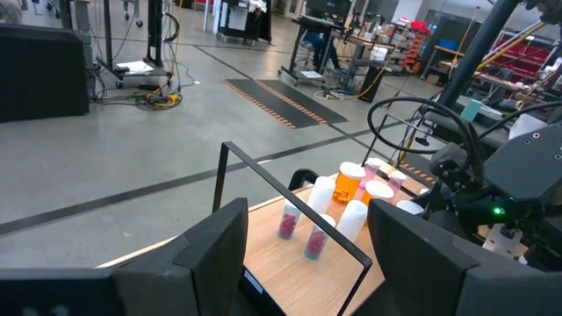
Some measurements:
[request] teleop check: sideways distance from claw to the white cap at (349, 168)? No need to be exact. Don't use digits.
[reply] right by ten centimetres
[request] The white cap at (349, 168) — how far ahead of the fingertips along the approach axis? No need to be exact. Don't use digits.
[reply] thirty-seven centimetres
